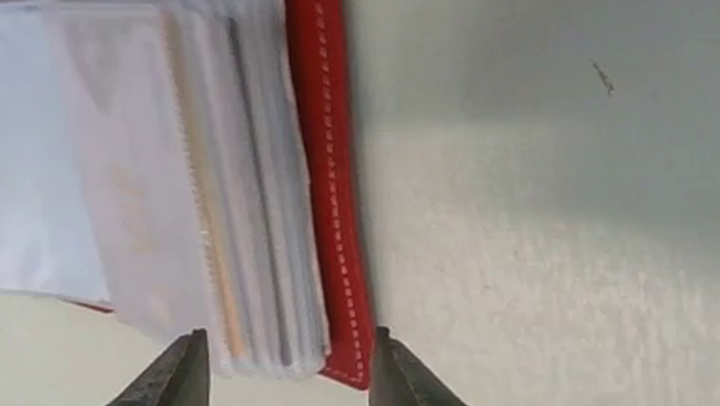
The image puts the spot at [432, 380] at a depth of 12cm.
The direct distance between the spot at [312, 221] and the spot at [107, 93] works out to 6cm.
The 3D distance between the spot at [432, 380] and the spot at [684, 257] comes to 6cm.
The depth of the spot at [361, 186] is 19cm.
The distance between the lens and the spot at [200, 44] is 17cm.
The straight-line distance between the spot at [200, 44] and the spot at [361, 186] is 5cm.
